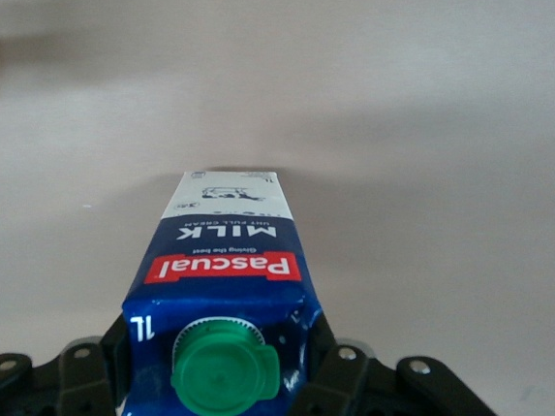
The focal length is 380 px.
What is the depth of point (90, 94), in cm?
33.1
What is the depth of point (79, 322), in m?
0.372
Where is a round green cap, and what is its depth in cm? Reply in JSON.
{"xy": [227, 371], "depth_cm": 11.5}
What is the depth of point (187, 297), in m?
0.121
